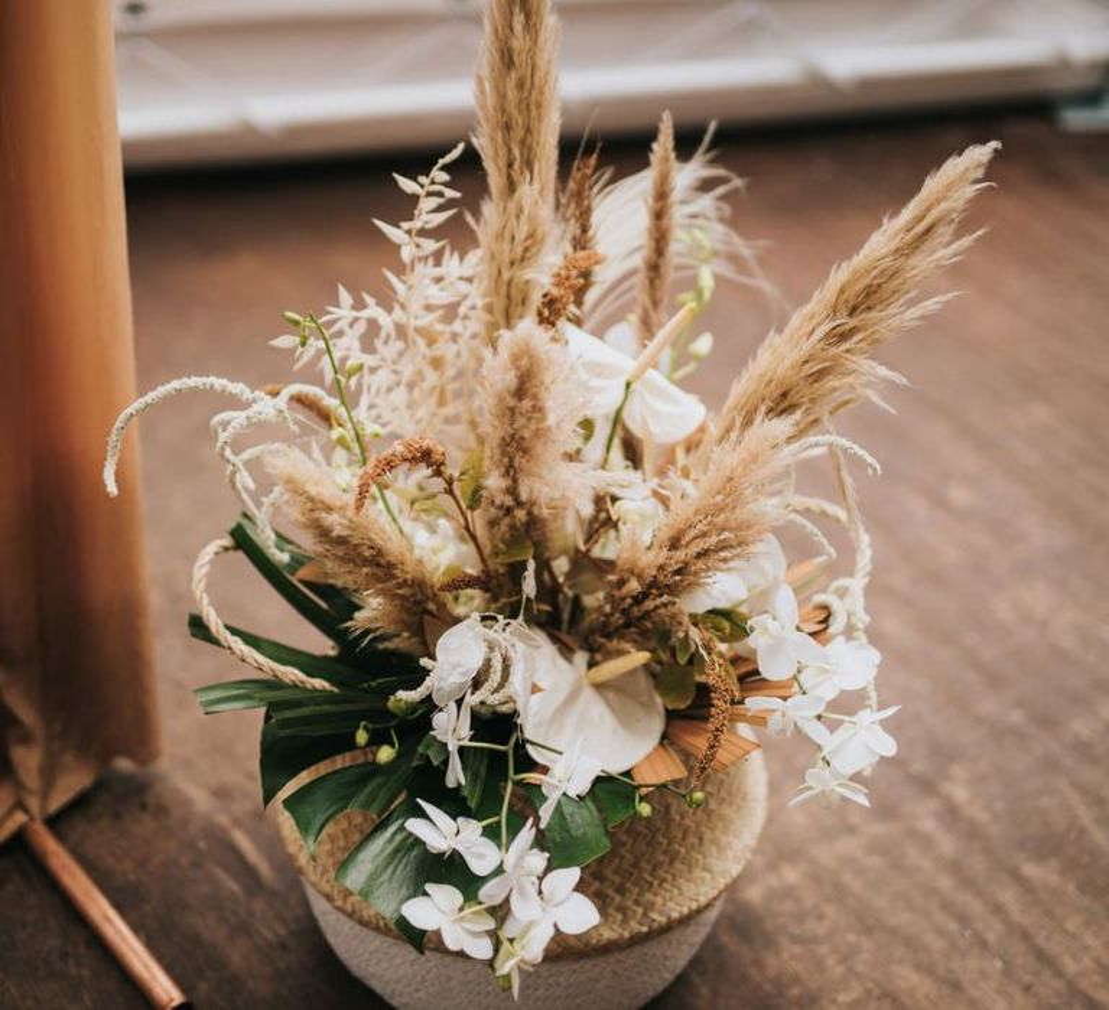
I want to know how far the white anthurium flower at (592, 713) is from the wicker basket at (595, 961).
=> 0.6 ft.
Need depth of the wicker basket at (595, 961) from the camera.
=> 4.5 ft.
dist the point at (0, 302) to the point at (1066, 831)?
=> 3.0 ft.
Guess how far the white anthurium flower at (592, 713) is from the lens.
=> 4.2 ft.
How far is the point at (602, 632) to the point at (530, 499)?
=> 0.5 ft.
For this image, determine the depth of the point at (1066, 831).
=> 5.5 ft.
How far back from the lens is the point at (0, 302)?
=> 4.6 ft.
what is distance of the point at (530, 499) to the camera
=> 3.9 ft.
